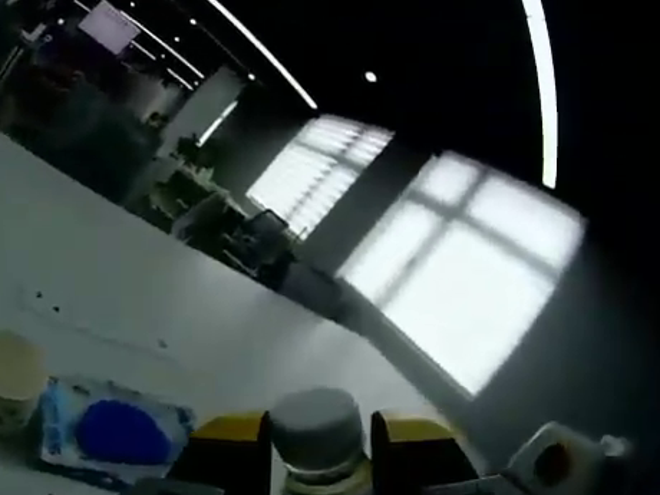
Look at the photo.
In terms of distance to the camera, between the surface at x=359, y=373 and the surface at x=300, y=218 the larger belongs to the surface at x=300, y=218.
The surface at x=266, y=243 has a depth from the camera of 2.66 meters.
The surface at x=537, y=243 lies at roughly 2.07 meters from the camera.
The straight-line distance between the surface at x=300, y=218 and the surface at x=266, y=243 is 1.11 meters.
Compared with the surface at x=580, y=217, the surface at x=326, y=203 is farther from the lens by 1.68 meters.
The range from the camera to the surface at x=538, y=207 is 2.17 meters.
